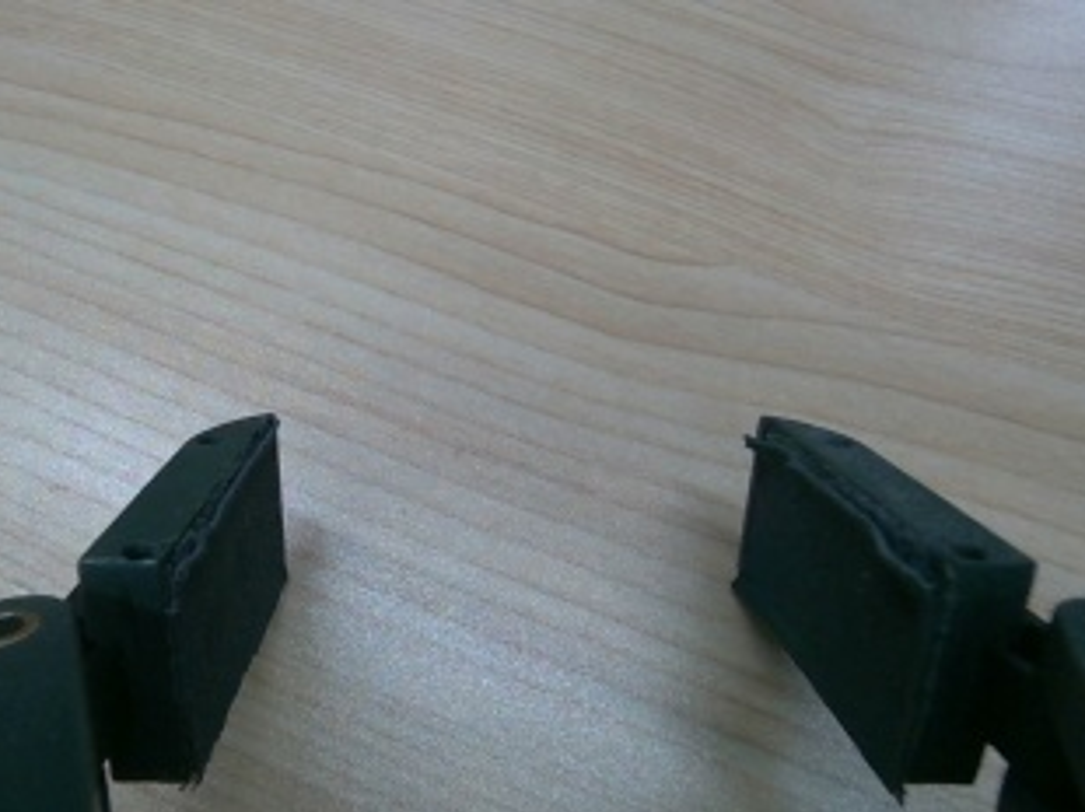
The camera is 10.2 cm above the tabletop.
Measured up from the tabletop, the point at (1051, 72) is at 0.0 cm.
